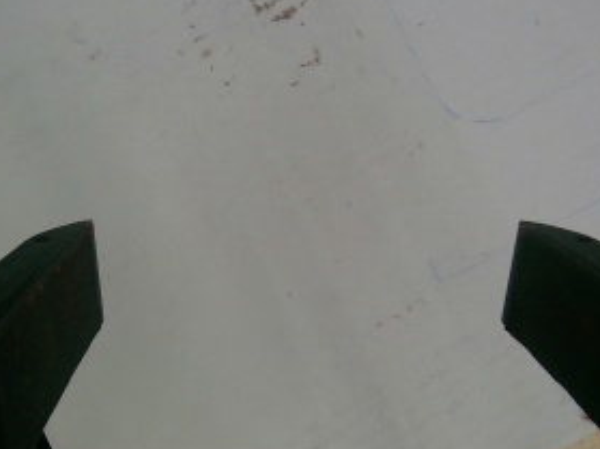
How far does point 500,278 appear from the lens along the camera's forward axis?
0.986 ft

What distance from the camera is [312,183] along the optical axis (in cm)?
28.7

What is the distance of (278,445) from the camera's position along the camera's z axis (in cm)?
28.1

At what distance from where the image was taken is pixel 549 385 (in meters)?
0.303

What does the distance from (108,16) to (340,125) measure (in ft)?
0.518

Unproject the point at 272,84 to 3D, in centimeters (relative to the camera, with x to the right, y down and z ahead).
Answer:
(-1.8, -8.6, 28.5)

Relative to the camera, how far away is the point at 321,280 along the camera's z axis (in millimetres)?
287

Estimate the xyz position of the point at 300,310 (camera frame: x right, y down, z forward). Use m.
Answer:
(-0.001, 0.052, 0.285)

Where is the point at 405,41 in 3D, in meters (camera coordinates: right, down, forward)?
(0.065, -0.115, 0.297)

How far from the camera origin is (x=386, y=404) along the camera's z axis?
0.290 metres

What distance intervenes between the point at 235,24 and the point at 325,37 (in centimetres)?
5.7

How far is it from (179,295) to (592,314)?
23.2cm

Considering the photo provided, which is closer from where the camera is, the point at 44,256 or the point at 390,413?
the point at 44,256

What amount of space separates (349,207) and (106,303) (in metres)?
0.158

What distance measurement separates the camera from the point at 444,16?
30.0cm

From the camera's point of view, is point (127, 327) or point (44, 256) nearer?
point (44, 256)

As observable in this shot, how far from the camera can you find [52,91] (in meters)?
0.269

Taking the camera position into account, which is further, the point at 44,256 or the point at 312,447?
the point at 312,447

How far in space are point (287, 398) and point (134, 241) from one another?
131 millimetres

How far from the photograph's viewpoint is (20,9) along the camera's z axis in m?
0.268

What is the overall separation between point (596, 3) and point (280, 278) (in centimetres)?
26.9
